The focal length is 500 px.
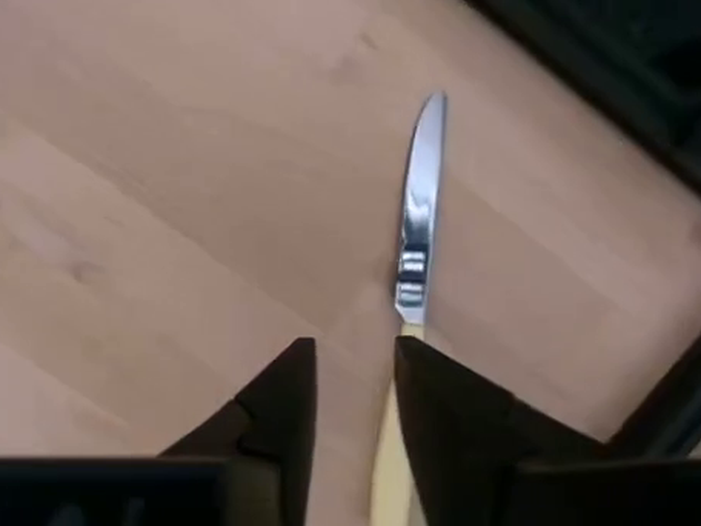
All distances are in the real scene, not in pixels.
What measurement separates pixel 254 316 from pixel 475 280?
11.3 centimetres

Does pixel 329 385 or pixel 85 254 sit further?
pixel 329 385

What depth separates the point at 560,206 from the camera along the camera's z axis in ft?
0.843

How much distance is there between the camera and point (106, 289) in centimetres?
23.1

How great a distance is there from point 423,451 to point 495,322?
186mm

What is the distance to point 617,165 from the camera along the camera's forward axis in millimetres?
258

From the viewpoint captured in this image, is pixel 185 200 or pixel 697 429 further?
pixel 697 429

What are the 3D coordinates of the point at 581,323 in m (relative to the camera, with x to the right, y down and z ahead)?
(0.120, 0.032, 0.270)

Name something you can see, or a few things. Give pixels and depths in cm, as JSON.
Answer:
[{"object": "knife", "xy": [417, 206], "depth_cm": 24.4}]

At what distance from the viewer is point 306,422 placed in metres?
0.079

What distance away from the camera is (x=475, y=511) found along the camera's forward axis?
68 millimetres

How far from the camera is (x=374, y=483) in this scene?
0.879 feet

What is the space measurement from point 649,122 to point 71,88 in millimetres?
264

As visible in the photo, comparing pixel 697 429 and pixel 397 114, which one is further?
pixel 697 429

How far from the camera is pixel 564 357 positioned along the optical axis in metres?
0.271

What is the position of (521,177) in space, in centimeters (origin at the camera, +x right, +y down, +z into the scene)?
(8.3, -4.2, 25.2)

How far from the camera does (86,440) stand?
9.50 inches

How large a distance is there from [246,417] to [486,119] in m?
0.214
